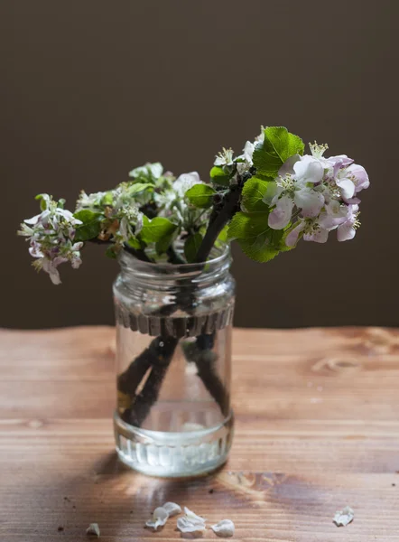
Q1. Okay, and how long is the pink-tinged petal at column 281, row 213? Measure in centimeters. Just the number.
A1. 2.0

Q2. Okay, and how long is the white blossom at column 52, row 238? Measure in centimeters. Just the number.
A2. 5.6

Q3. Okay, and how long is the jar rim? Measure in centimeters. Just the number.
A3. 7.2

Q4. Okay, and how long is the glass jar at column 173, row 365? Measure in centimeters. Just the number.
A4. 14.5

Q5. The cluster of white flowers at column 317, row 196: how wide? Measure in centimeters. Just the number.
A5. 6.3

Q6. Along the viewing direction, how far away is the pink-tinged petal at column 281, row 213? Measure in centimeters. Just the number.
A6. 65.8

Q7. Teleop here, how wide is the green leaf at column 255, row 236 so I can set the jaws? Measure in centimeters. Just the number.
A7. 3.4

